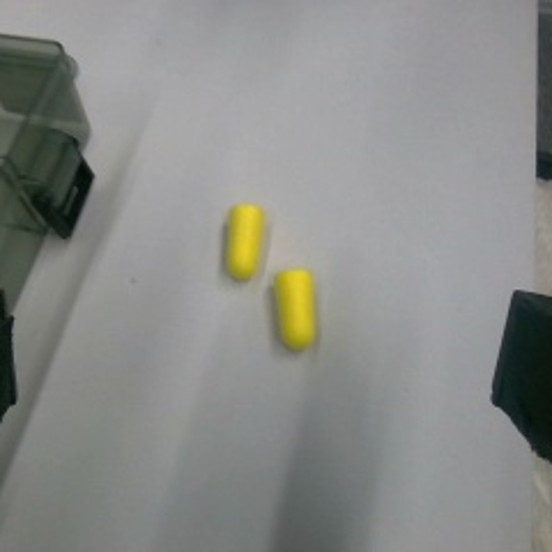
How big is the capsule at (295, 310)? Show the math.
Actual size ≈ 2.5 cm
Endpoints: (293, 269), (298, 350)
Size in the image = √((298 − 293)² + (350 − 269)²) = 81 px
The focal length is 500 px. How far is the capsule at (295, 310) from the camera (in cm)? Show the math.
Depth = focal length × actual size / size in the image = 500 × 2.5 / 81 = 15.4 cm
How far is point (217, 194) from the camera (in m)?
0.188
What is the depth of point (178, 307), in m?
0.171
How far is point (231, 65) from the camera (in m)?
0.214
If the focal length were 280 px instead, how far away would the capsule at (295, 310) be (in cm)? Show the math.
Depth = focal length × actual size / size in the image = 280 × 2.5 / 81 = 8.6 cm
